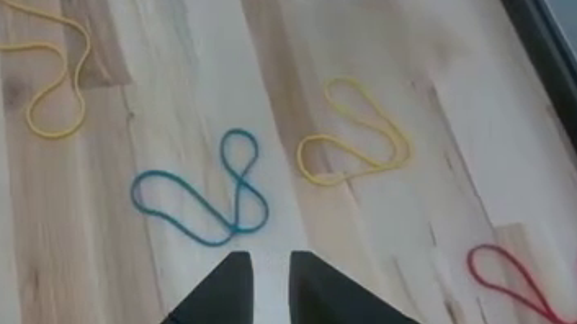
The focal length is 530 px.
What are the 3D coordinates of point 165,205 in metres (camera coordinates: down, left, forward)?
(0.027, 0.077, 0.324)

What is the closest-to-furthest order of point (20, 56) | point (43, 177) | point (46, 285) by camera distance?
point (46, 285), point (43, 177), point (20, 56)

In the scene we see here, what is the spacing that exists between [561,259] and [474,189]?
0.243 feet

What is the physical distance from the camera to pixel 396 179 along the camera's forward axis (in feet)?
1.240

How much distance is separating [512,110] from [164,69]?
0.266 meters

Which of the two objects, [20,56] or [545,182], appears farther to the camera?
[545,182]

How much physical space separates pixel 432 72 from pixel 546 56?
97mm

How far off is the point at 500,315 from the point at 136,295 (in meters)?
0.232

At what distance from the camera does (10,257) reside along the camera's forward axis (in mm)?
285

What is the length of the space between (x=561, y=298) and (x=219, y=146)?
9.81 inches

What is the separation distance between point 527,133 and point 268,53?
20.5 centimetres

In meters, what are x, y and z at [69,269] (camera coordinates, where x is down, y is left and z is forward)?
(0.062, 0.127, 0.292)

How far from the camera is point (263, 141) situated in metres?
0.362

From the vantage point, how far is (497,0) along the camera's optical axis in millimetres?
479

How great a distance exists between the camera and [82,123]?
331mm

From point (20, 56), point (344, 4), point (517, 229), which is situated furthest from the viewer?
point (344, 4)

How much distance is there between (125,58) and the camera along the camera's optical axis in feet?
1.179

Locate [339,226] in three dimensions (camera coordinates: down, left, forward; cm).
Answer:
(4.2, -3.1, 35.1)

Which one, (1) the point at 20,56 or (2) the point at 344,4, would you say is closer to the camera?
(1) the point at 20,56

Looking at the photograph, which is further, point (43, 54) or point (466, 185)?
point (466, 185)

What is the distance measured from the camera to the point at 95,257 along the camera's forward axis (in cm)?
29.9

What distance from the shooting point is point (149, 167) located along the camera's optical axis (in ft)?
1.088

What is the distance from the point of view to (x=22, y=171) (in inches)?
12.10
